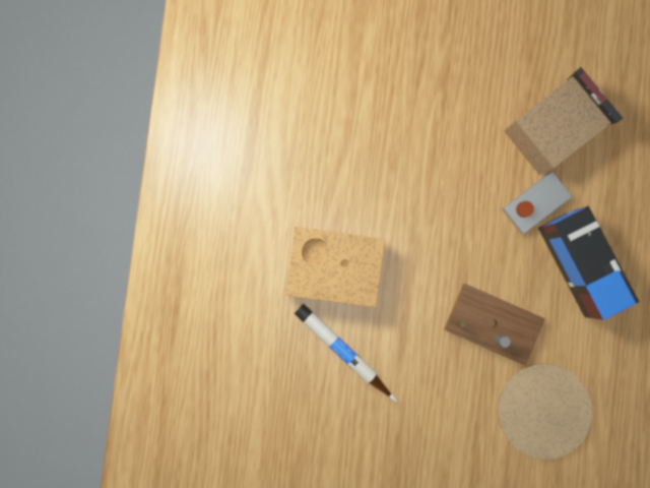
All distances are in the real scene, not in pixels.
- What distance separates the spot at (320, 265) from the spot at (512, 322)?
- 22.1 centimeters
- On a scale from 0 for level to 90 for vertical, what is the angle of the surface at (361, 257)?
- 0 deg
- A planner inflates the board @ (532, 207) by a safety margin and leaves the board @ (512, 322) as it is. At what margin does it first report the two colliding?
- 7.7 centimeters
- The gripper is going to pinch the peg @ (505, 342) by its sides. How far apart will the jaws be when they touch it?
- 1.1 centimeters
